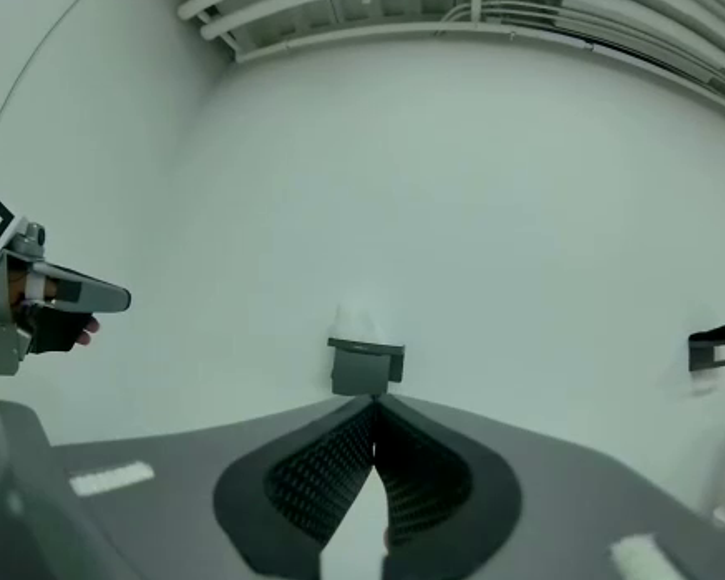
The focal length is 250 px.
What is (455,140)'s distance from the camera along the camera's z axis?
0.806 metres

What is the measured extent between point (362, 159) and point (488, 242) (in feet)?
1.814

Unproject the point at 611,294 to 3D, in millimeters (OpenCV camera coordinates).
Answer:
(778, 24, 578)

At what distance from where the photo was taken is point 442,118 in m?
0.840

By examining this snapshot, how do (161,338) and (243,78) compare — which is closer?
(161,338)

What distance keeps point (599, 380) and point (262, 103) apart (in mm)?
1865

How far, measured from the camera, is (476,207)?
0.739 metres

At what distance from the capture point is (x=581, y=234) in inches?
24.99

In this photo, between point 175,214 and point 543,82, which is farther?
point 175,214

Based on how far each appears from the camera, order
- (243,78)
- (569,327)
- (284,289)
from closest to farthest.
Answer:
(569,327) < (284,289) < (243,78)

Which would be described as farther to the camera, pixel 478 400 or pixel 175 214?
pixel 175 214

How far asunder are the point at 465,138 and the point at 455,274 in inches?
21.20

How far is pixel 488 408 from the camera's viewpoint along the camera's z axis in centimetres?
62.4

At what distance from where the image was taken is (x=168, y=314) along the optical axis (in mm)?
956

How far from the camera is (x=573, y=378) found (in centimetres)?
57.2

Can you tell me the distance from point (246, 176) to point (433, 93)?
0.899 meters

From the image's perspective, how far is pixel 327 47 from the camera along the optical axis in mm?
1113

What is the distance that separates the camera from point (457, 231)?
0.741 m

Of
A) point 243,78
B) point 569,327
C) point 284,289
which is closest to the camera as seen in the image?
point 569,327

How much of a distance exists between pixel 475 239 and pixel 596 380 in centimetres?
57.9

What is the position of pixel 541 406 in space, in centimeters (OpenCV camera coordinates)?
(50.5, 34.3, 58.4)

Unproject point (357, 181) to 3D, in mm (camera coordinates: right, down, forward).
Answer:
(-21, -395, 863)

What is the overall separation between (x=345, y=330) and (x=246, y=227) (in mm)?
579
